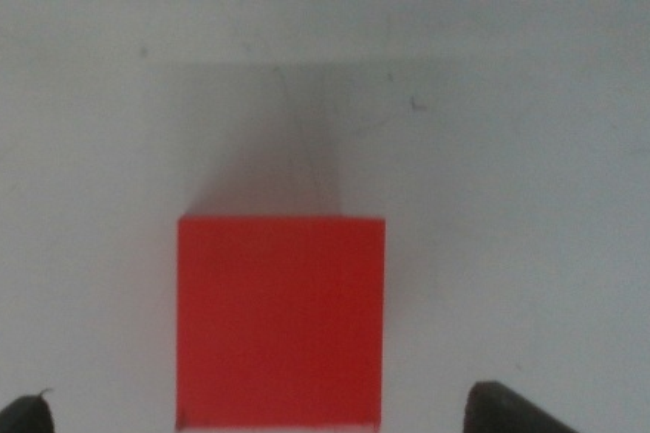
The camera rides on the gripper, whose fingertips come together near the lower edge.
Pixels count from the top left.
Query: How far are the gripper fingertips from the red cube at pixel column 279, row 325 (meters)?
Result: 0.036 m
